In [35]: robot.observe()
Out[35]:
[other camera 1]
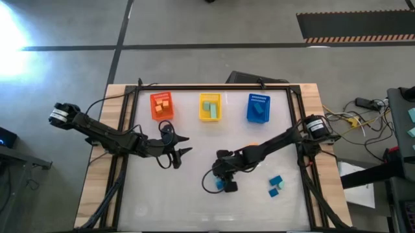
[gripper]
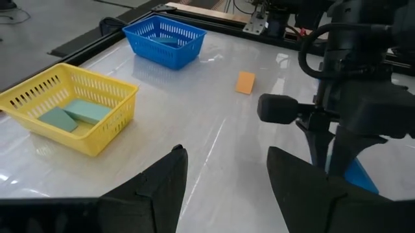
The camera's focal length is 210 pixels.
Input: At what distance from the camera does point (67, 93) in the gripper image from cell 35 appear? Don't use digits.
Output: Thirty-five centimetres.
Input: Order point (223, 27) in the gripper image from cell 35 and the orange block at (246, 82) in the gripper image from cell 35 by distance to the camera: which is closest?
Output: The orange block at (246, 82) in the gripper image from cell 35.
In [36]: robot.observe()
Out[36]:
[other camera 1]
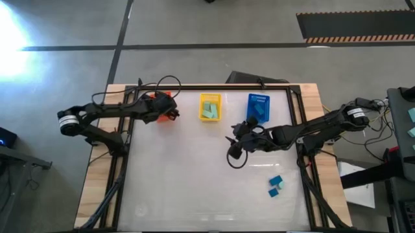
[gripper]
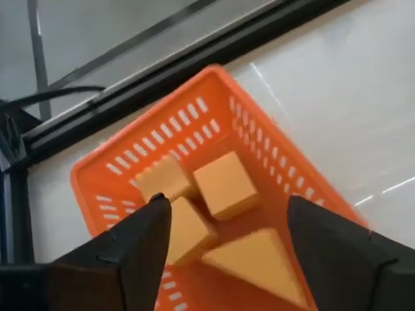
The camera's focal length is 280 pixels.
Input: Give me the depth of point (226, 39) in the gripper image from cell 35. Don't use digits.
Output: Fifty-eight centimetres.
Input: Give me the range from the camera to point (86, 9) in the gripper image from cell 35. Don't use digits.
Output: Two hundred ninety-two centimetres.
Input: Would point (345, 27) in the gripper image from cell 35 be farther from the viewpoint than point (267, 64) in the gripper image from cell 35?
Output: Nope.
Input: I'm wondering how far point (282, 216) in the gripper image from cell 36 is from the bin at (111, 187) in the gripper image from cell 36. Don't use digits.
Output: Twelve centimetres.
